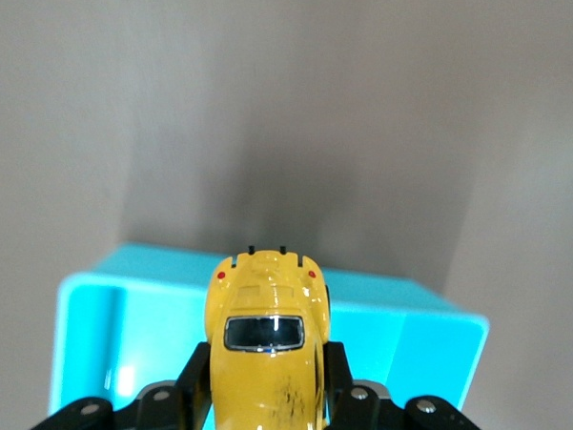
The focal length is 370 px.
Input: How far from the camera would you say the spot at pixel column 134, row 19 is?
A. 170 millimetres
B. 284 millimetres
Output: B
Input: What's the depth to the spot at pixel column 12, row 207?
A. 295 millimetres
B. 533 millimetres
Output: A
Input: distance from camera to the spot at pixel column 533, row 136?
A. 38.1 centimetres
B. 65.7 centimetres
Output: A
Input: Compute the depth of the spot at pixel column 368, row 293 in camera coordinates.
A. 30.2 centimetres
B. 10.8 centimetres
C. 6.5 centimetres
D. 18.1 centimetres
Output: A
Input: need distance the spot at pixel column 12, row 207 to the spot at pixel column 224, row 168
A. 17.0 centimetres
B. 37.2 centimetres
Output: A
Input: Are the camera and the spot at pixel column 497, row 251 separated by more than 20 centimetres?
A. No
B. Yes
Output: B
